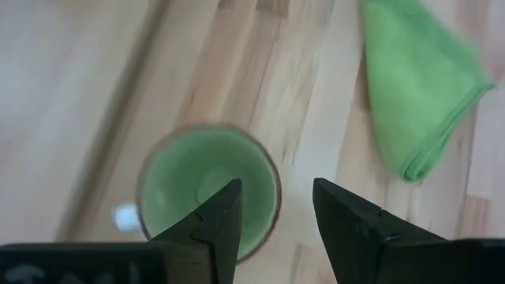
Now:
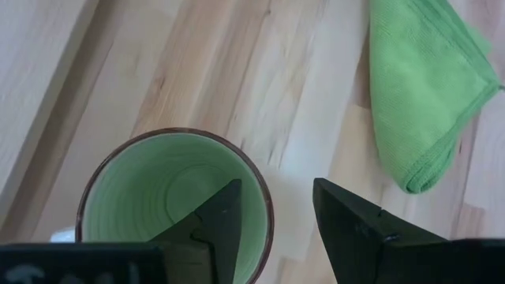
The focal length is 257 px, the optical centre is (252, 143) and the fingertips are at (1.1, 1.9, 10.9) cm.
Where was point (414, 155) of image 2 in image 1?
[408, 147]
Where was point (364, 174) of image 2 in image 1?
[368, 170]
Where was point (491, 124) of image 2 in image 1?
[488, 120]
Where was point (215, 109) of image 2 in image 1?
[236, 116]
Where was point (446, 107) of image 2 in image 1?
[437, 106]
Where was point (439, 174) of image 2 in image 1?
[433, 163]
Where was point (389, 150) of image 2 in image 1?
[387, 145]
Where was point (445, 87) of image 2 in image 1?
[436, 89]
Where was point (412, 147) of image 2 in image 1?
[406, 141]
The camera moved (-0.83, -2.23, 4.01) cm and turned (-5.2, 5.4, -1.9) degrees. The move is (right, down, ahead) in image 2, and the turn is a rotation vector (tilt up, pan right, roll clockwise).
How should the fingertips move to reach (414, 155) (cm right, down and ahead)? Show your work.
In image 1: (408, 147)
Lens distortion: small
With the camera's turn undone = (408, 147) rotated by (5.2, -5.4, 1.9) degrees = (377, 129)
Parallax in x = 377 - 414 = -37 px
Pixels from centre = 377 - 252 = 125 px
Depth = (focal length * move right - pixels from centre * move ahead) / parallax = (257 * (-0.83) - 125 * 4.01) / (-37) = (-213.31 - 501.25) / (-37) = -714.56 / (-37) = 19.3 cm
Right of the camera = (x - centre x) * depth / focal length = (414 - 252) * 19.3 / 257 = 12.2 cm
Down from the camera = (y - centre y) * depth / focal length = (155 - 143) * 19.3 / 257 = 0.9 cm
From the fingertips = (right, down, depth) - fingertips = (12.2, 0.9, 19.3) - (1.1, 1.9, 10.9) = (11.1, -1.0, 8.4) cm
Is that point where the fingertips would close? no
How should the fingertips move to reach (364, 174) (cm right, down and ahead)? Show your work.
In image 1: (368, 170)
Lens distortion: small
With the camera's turn undone = (368, 170) rotated by (5.2, -5.4, 1.9) degrees = (339, 149)
Parallax in x = 339 - 364 = -25 px
Pixels from centre = 339 - 252 = 87 px
Depth = (focal length * move right - pixels from centre * move ahead) / parallax = (257 * (-0.83) - 87 * 4.01) / (-25) = (-213.31 - 348.87) / (-25) = -562.18 / (-25) = 22.5 cm
Right of the camera = (x - centre x) * depth / focal length = (364 - 252) * 22.5 / 257 = 9.8 cm
Down from the camera = (y - centre y) * depth / focal length = (174 - 143) * 22.5 / 257 = 2.7 cm
From the fingertips = (right, down, depth) - fingertips = (9.8, 2.7, 22.5) - (1.1, 1.9, 10.9) = (8.7, 0.8, 11.6) cm
Is that point where the fingertips would close? no
